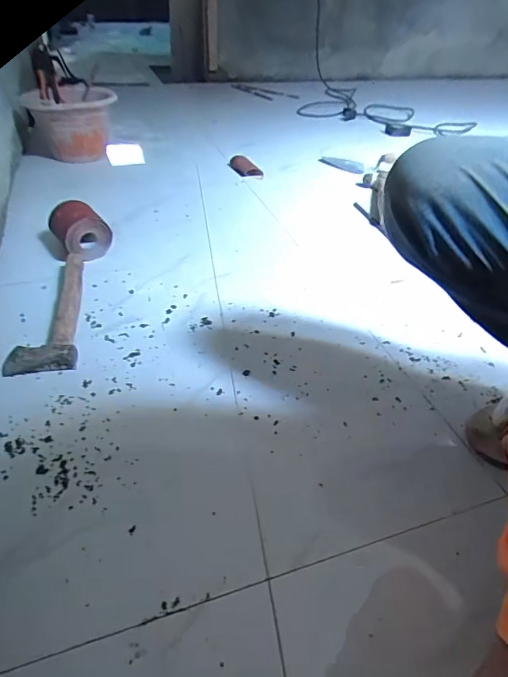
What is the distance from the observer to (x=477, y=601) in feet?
1.289

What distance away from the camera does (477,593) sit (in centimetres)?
39.8

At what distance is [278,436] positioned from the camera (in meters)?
0.530

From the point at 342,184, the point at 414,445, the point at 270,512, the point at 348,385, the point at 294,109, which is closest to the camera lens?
the point at 270,512

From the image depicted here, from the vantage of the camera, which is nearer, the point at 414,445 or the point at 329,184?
the point at 414,445

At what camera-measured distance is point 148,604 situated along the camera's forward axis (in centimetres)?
38.3

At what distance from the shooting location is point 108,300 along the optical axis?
2.453 ft

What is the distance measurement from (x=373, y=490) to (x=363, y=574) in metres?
0.091

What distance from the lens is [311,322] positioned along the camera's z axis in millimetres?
713

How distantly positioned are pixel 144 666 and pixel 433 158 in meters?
0.503

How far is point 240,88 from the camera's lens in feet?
8.309

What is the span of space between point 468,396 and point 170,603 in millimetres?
464

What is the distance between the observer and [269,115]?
1902 mm

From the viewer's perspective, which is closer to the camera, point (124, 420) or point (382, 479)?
point (382, 479)

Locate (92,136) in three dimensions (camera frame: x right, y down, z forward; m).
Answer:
(-0.507, -0.632, 1.319)

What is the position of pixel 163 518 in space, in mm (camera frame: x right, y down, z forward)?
(-95, 190, 442)

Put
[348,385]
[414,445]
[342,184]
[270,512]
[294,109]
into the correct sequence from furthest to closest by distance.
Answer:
[294,109] > [342,184] > [348,385] > [414,445] > [270,512]

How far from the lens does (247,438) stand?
526mm

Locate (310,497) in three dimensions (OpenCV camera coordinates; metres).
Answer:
(0.063, 0.177, 0.471)

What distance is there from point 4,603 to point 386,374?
0.519 m

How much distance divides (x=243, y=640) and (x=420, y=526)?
0.694ft

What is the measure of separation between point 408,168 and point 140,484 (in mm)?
430

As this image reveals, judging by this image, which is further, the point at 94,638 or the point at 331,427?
the point at 331,427
